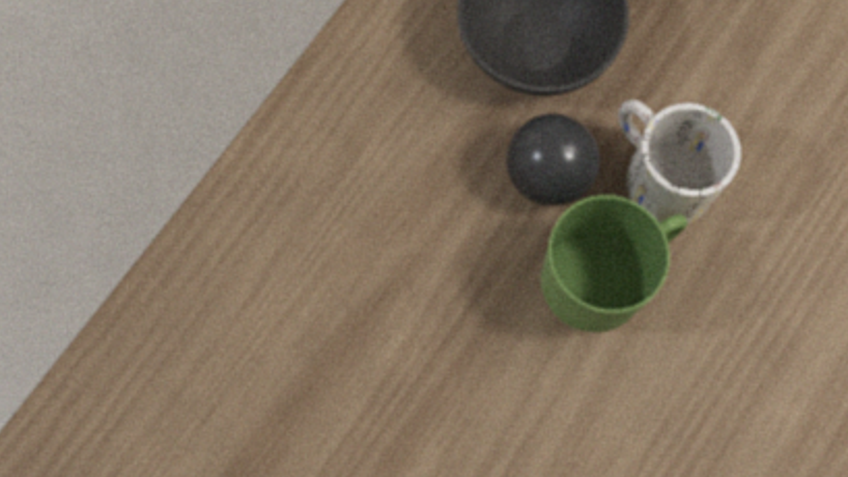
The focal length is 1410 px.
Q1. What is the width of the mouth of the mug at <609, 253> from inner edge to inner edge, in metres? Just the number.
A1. 0.086

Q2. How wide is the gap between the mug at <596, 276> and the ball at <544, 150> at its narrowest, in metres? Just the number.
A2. 0.015

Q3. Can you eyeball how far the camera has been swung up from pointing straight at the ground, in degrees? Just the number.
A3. 16

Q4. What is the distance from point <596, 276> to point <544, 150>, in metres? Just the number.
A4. 0.117

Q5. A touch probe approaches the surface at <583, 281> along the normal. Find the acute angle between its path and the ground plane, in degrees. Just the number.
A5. 90

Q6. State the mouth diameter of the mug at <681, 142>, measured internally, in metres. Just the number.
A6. 0.066

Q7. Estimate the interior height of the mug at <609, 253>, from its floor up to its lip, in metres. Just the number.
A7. 0.083

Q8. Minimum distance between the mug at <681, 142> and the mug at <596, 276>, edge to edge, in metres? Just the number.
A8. 0.008

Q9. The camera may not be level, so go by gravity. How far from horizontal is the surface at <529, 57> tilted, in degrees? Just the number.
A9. 1

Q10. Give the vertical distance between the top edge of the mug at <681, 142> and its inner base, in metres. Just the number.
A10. 0.079

